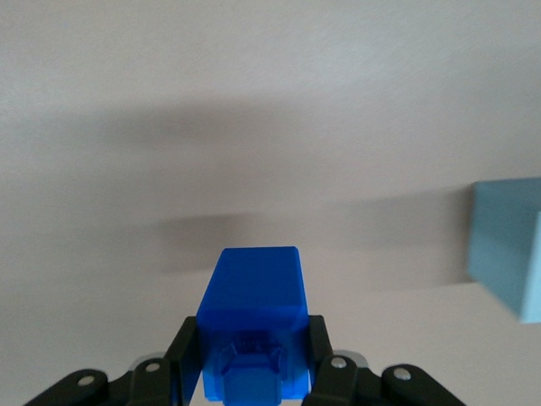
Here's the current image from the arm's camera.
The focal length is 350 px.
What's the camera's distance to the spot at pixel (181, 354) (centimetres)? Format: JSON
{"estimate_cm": 12}

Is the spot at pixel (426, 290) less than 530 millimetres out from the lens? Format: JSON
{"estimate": true}

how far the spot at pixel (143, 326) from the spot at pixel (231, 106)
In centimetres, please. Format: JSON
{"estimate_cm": 23}

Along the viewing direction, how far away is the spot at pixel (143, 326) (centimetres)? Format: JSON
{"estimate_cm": 34}

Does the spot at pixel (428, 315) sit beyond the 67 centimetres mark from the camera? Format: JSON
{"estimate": false}

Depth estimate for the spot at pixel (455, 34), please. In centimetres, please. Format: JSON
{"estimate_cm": 27}

